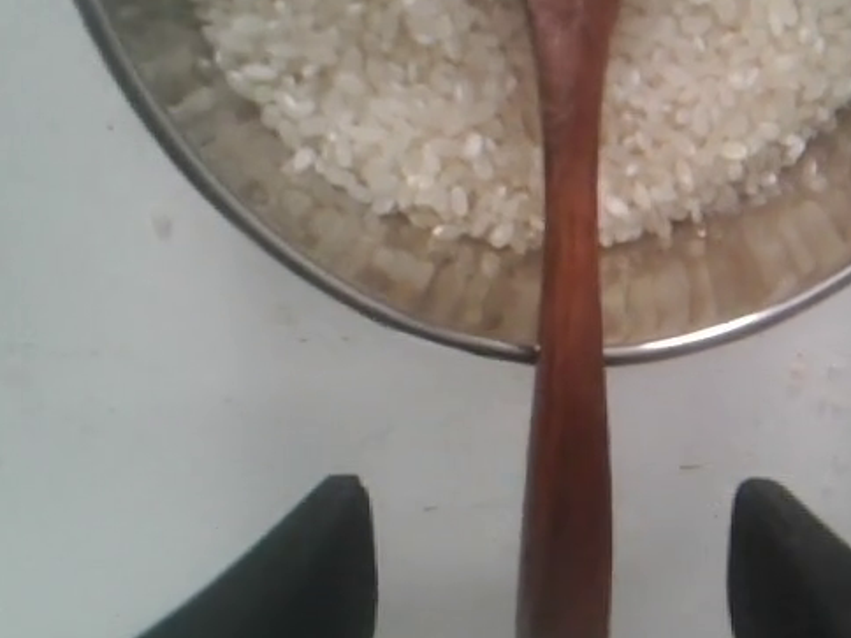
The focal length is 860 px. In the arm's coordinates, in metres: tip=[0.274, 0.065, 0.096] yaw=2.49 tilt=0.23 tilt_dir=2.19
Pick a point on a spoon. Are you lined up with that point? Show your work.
Spoon: at (572, 408)
Spot straight below the gripper: (457, 314)
Offset right in the image ≈ 0.008 m
Offset up in the image ≈ 0.016 m (as if seen from straight overhead; perspective puts the point's pixel below the landing spot)
Image right, in the arm's axes = (cos(yaw), sin(yaw)) = (cos(2.49), sin(2.49)) = (-0.795, 0.606)
Image up, in the arm's axes = (-sin(yaw), cos(yaw)) = (-0.606, -0.795)
Move = offset right · image right + offset up · image up = 0.008 · (-0.795, 0.606) + 0.016 · (-0.606, -0.795) = (-0.016, -0.008) m
New position = tip + move = (0.274, 0.065) + (-0.016, -0.008) = (0.258, 0.057) m
Length of the move = √((-0.016)² + (-0.008)²) = 0.018 m
Lined up (within 0.02 m)? 0.018 < 0.02, so yes
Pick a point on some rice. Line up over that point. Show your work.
Rice: at (382, 109)
Spot straight below the gripper: (457, 314)
Offset right in the image ≈ -0.017 m
Offset up in the image ≈ 0.055 m
Image right, in the arm's axes = (cos(yaw), sin(yaw)) = (cos(2.49), sin(2.49)) = (-0.795, 0.606)
Image up, in the arm's axes = (-sin(yaw), cos(yaw)) = (-0.606, -0.795)
Move = offset right · image right + offset up · image up = -0.017 · (-0.795, 0.606) + 0.055 · (-0.606, -0.795) = (-0.020, -0.054) m
New position = tip + move = (0.274, 0.065) + (-0.020, -0.054) = (0.254, 0.011) m
Length of the move = √((-0.020)² + (-0.054)²) = 0.058 m
Lined up to begin with (within 0.02 m)? 0.058 ≥ 0.02, so no
